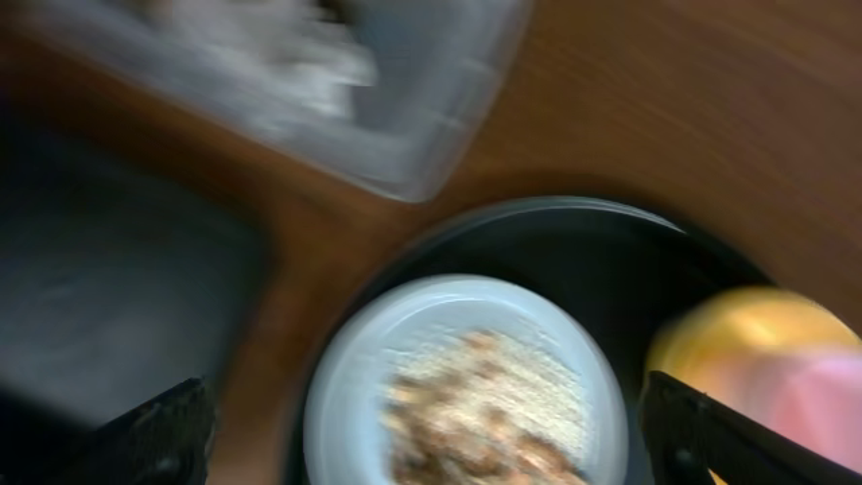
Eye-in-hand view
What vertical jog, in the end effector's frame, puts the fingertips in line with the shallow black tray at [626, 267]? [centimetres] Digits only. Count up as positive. -7.5
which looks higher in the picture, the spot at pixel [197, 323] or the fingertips the spot at pixel [197, 323]
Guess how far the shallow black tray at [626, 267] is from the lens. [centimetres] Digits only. 30.0
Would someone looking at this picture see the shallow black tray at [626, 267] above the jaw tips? yes
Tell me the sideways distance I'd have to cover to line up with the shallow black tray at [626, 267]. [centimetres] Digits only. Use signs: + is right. +13.4
